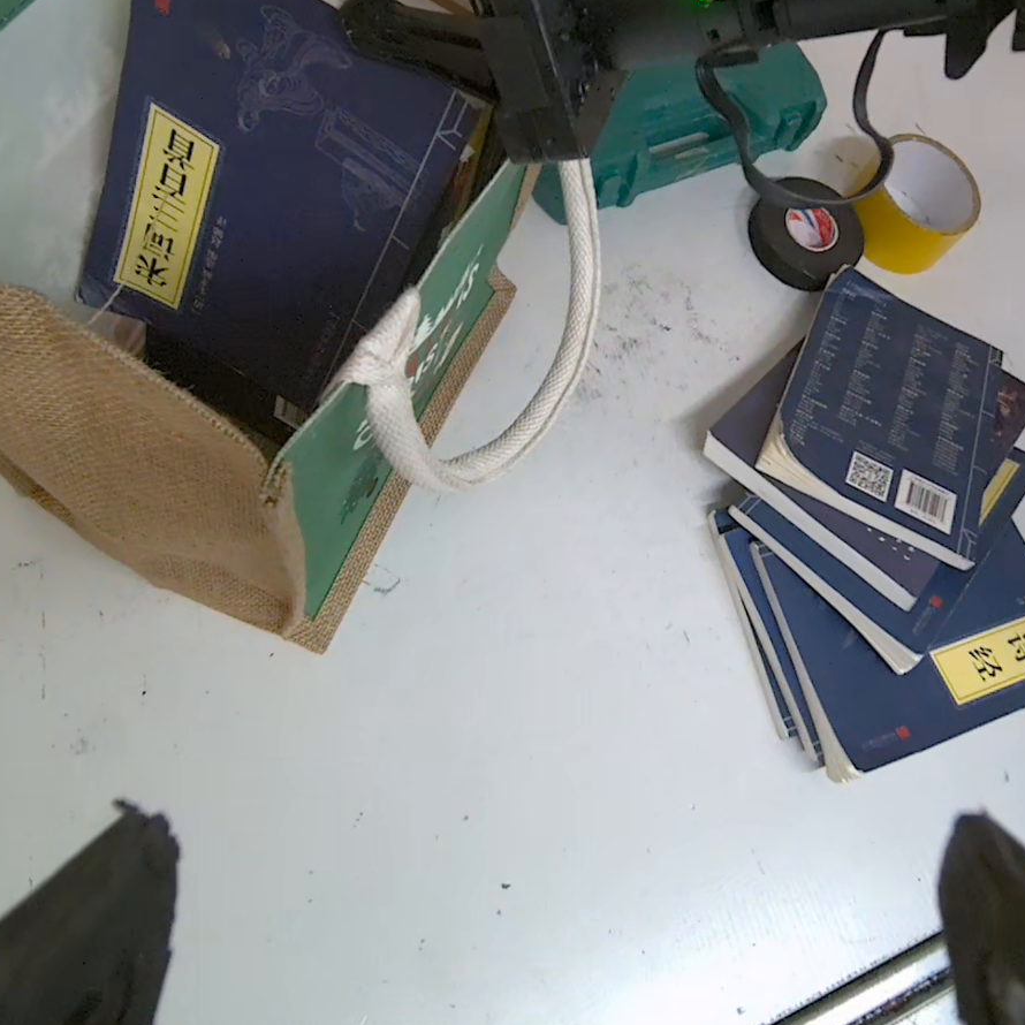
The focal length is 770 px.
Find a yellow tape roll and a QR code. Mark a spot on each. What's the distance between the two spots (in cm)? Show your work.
Yellow tape roll: pixel (919, 217), depth ≈ 59.9 cm
QR code: pixel (865, 476), depth ≈ 45.6 cm
Offset in the image plane ≈ 20.5 cm
Depth offset = 59.9 − 45.6 = 14.3 cm
Straight-line distance = √(offset in the image plane² + depth offset²) = √(20.5² + 14.3²) = 25.0 cm
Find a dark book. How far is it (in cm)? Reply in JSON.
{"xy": [289, 154], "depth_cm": 32.7}
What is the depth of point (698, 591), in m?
0.472
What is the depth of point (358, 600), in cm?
43.1
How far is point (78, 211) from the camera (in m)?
0.340
